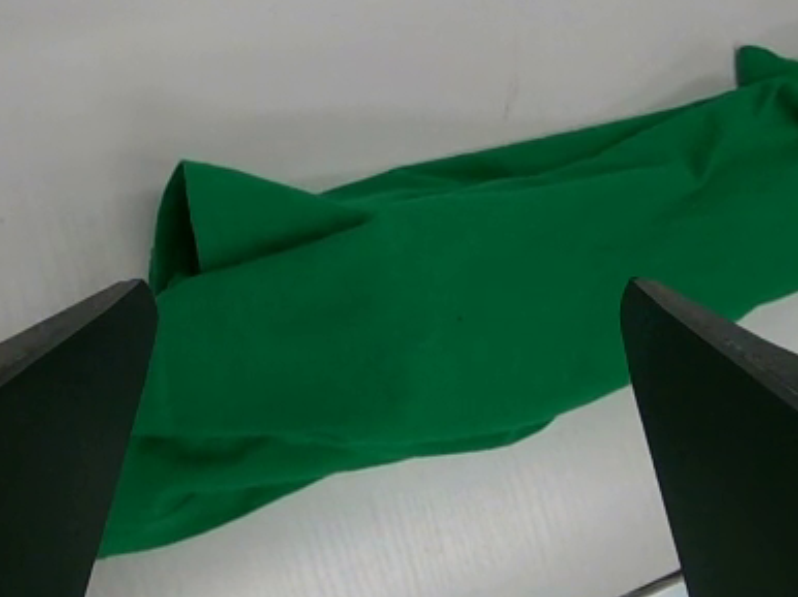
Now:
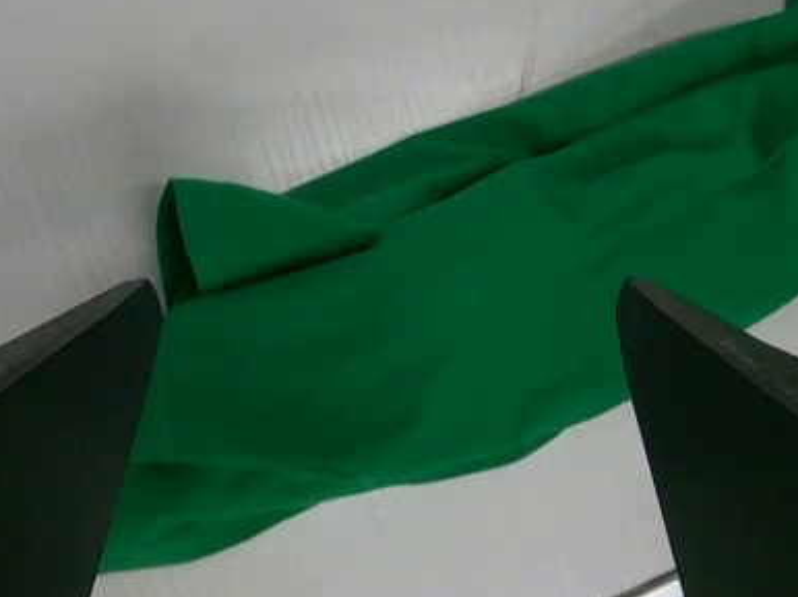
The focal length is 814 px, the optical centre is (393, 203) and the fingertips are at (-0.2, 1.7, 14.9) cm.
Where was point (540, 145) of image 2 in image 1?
[514, 173]
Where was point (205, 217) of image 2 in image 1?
[209, 195]
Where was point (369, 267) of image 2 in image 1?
[359, 242]
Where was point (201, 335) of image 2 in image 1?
[199, 310]
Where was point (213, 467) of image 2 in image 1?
[214, 438]
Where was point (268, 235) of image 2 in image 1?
[265, 212]
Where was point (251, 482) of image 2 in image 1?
[252, 450]
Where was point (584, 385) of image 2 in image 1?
[572, 374]
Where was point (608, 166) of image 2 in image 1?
[573, 183]
